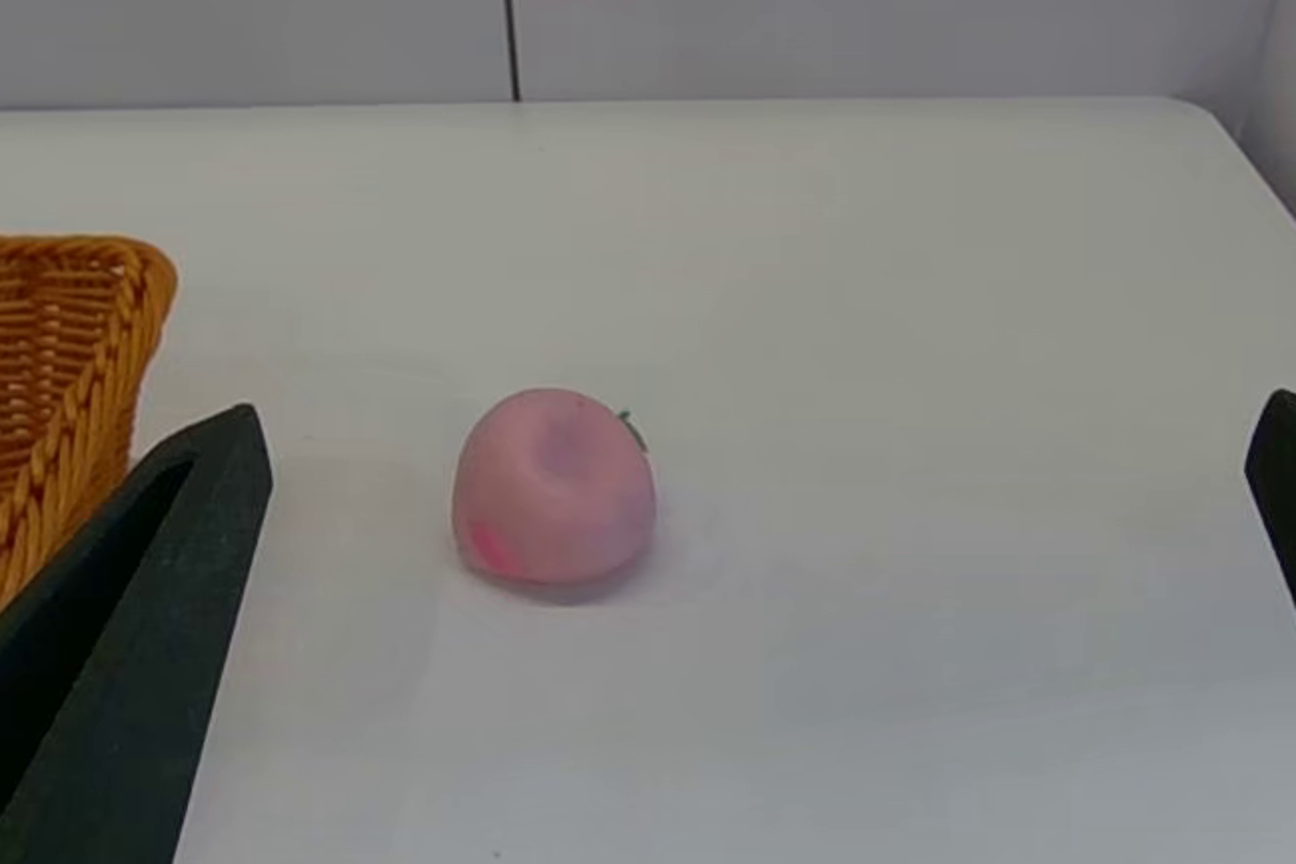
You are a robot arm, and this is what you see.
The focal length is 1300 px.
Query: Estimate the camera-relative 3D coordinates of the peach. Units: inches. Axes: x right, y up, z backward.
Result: -1.0, -0.2, -14.4
